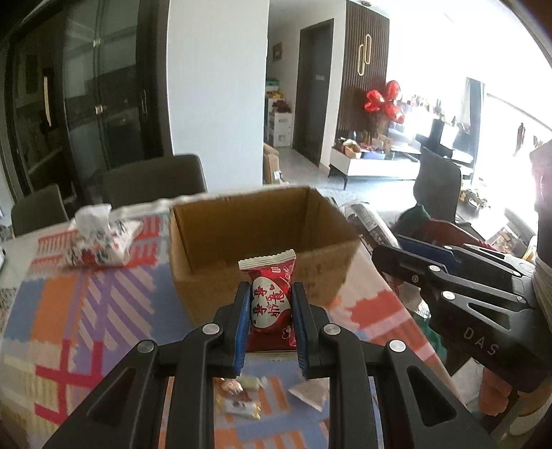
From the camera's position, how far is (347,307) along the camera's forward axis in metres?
0.349

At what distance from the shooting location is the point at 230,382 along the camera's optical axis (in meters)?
0.223

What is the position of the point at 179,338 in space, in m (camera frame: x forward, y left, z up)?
(0.280, 0.149, -0.176)

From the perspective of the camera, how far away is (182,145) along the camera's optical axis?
1.216 metres

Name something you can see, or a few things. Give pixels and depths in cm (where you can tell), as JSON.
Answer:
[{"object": "red snack packet", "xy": [269, 294], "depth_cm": 10.5}, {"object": "patterned cloth", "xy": [61, 329]}, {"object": "tissue pack", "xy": [99, 240], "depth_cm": 35.6}, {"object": "open cardboard box", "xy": [210, 286], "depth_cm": 21.4}]

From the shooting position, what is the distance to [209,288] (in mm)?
216

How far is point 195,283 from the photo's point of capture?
0.204 m

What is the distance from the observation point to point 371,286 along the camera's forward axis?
0.385m

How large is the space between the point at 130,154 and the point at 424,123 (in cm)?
372.9

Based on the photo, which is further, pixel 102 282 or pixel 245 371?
pixel 102 282

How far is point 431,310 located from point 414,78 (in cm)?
343.3

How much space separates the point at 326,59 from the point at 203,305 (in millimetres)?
3055

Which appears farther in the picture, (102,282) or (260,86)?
(260,86)

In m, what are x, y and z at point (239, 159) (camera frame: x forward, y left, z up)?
(1.417, 0.245, 0.440)

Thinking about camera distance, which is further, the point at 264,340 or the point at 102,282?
the point at 102,282

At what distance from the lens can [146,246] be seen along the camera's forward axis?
43.9 cm

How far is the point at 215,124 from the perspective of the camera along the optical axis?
1.217 metres

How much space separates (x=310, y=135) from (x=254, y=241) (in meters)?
3.058
